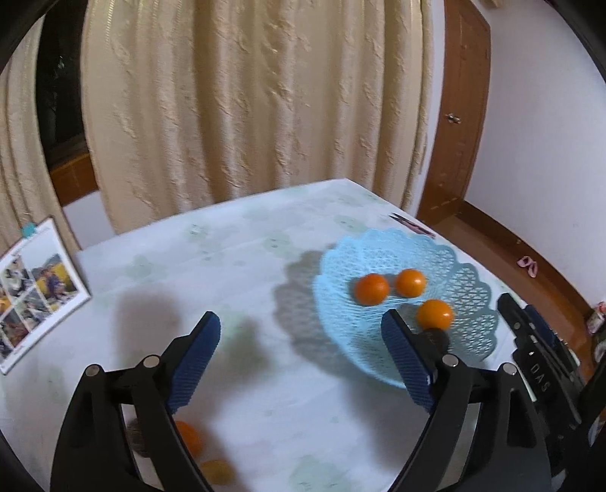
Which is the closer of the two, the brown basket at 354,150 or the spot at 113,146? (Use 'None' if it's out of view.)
None

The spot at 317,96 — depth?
Around 0.632 m

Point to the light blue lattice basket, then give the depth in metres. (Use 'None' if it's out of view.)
468,282, 0.239 m

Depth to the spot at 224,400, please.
Around 0.175 m

